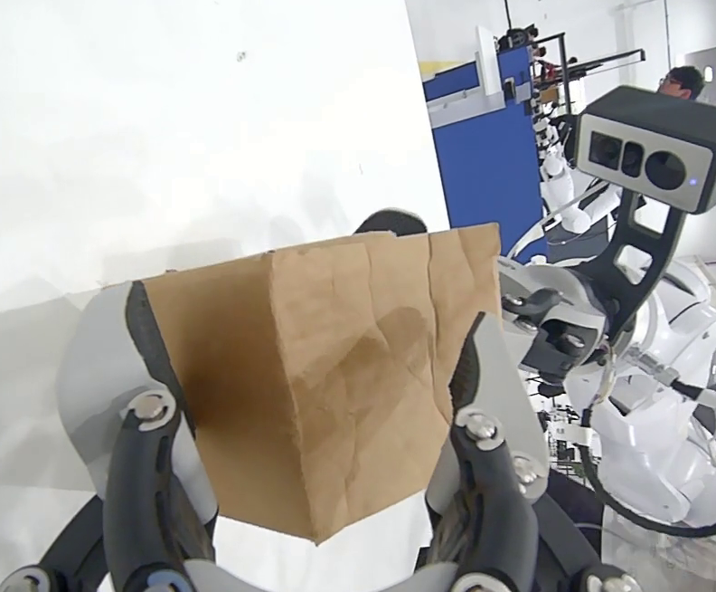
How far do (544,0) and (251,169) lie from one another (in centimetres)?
743.9

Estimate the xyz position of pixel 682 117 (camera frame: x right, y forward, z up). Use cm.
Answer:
(13.6, 18.9, 7.5)

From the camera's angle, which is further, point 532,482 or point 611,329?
point 611,329

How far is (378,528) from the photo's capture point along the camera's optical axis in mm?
338

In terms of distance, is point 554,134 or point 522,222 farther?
point 554,134

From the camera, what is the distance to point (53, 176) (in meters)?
0.136

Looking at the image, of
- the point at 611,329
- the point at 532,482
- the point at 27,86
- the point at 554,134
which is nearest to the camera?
the point at 532,482

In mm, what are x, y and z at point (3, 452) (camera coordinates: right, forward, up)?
(-103, 111, -45)

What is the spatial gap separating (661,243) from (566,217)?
213.8 centimetres

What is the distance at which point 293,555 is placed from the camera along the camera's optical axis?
0.233 metres

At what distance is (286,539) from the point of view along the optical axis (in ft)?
0.750

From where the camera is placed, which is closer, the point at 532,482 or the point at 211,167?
the point at 532,482

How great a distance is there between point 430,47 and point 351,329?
165.33 inches

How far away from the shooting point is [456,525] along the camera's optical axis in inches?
2.99

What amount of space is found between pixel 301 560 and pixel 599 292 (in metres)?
0.236

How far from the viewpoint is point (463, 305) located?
0.469ft

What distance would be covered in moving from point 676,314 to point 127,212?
0.330 m

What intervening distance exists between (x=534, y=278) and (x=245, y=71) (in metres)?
0.199

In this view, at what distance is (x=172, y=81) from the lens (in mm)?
192

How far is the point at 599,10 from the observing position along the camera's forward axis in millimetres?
5852

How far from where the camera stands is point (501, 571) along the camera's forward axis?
0.206 ft

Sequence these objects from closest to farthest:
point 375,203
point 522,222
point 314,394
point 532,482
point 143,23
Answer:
point 532,482 → point 314,394 → point 143,23 → point 375,203 → point 522,222

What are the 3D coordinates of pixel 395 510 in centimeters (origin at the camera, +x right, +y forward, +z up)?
(3.3, 37.2, -18.8)
